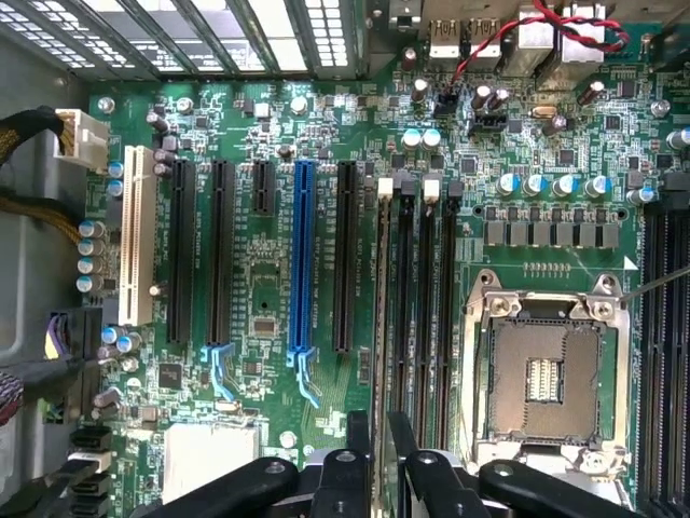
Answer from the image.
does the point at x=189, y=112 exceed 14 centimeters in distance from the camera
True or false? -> True.
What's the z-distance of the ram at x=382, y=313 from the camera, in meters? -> ~0.204 meters.
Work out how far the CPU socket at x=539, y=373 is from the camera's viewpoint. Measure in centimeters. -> ~20.1 centimeters.
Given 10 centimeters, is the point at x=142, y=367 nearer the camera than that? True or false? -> False.
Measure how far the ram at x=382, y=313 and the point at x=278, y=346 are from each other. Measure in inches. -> ~2.1 inches.
